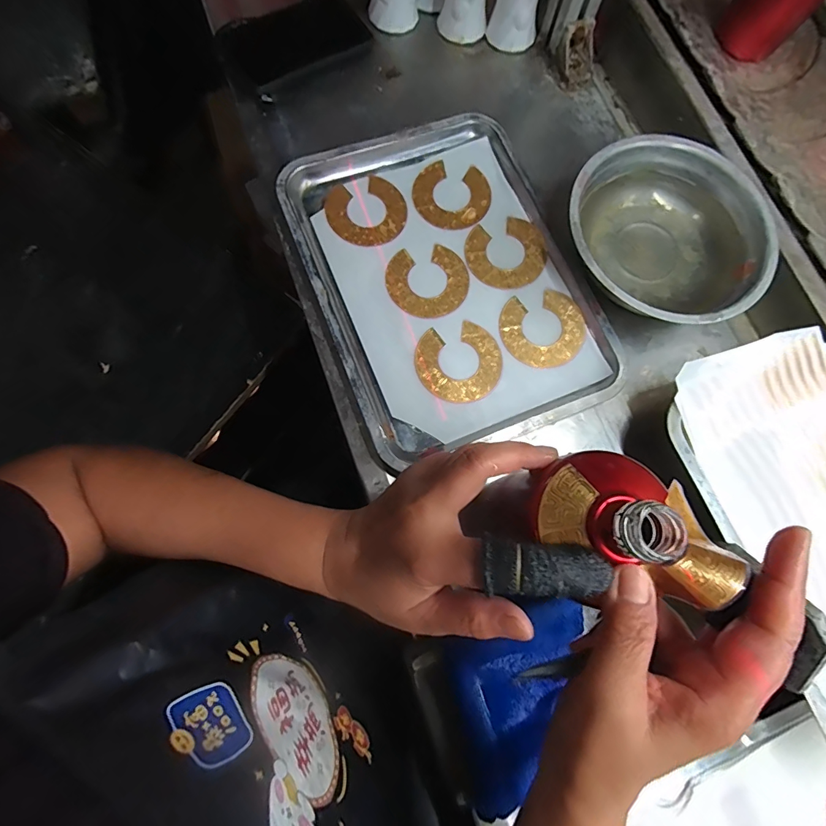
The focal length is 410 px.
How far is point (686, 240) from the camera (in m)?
0.386
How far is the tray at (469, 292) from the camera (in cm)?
40.8
